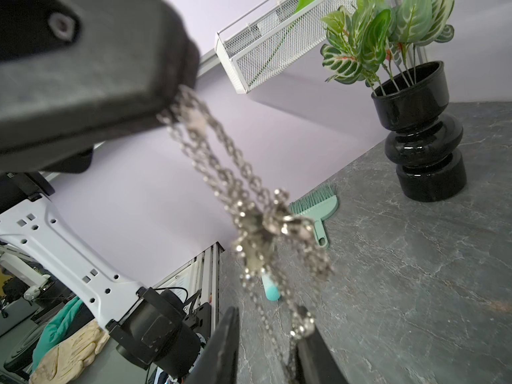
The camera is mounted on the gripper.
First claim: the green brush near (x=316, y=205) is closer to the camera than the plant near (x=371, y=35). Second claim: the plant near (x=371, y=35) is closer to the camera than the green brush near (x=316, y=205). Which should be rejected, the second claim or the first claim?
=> the first claim
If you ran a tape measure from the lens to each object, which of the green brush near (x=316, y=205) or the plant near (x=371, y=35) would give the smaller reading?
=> the plant
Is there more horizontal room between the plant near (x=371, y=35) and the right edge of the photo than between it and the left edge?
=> no
